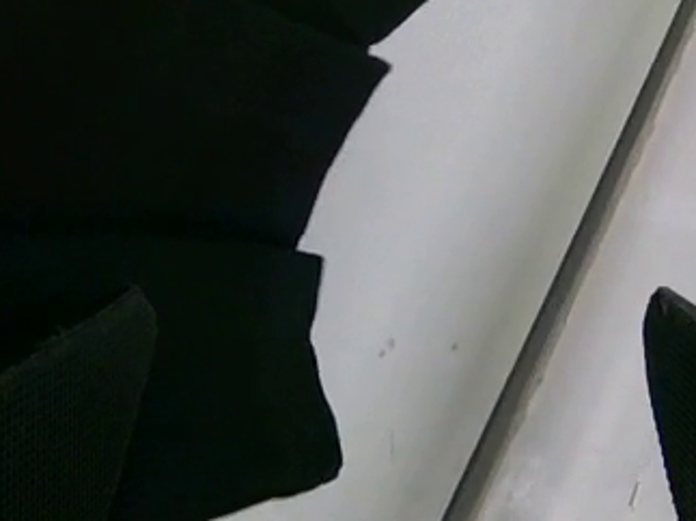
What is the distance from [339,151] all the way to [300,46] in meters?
0.050

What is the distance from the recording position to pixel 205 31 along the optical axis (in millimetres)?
212

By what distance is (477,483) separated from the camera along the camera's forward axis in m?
0.392

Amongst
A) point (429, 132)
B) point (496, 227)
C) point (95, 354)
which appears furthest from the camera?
point (496, 227)

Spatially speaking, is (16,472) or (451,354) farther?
(451,354)

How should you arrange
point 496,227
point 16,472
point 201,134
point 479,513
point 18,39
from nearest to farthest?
point 16,472, point 18,39, point 201,134, point 496,227, point 479,513

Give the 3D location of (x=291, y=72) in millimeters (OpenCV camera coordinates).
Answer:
(-15, -52, 232)

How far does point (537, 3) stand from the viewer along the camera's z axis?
342 millimetres

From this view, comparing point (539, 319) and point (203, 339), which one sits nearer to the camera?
point (203, 339)

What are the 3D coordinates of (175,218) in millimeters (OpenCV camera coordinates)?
(-46, -11, 231)

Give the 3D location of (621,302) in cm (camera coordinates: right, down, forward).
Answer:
(14.3, 2.2, 43.4)

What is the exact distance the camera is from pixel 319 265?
0.287 m

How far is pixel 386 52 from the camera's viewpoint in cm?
29.6

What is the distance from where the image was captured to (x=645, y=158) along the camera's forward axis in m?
0.413

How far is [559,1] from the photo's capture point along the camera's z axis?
0.351 metres

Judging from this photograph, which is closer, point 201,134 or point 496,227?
point 201,134

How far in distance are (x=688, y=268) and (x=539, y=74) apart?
0.187m

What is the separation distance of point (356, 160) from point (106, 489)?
0.182 m

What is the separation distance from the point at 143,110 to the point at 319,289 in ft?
0.358

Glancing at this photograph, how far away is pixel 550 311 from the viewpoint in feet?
1.313

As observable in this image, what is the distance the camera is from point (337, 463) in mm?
318

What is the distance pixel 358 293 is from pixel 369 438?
0.063 m

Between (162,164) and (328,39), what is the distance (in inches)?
2.30
